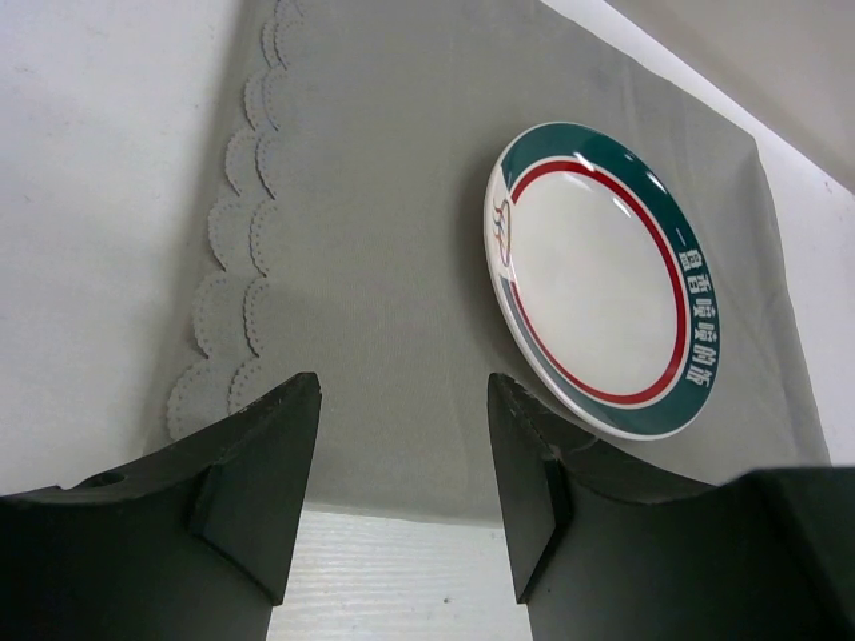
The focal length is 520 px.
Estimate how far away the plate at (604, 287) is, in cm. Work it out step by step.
True size ~ 19.6 cm
Edge pixels: (527, 130), (676, 430)
Size in pixels = sqrt((676 - 527)**2 + (430 - 130)**2) = 335 px
Depth = focal length * true size / size in pixels = 520 * 19.6 / 335 = 30.4 cm
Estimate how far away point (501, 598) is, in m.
0.245
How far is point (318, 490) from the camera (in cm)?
20.9
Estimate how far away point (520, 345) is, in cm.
25.8
